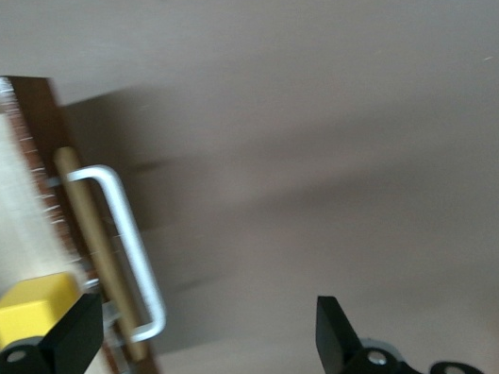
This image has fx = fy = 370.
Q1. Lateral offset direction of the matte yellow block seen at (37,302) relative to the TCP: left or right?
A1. Left.

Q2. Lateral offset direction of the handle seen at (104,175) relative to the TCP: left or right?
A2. Left.

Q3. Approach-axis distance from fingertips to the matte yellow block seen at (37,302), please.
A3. 0.150 m.

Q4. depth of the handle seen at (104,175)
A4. 0.297 m.

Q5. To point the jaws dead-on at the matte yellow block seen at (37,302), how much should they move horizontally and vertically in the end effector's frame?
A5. Left: 0.165 m and down: 0.073 m.

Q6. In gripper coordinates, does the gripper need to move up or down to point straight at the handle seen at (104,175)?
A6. Up.

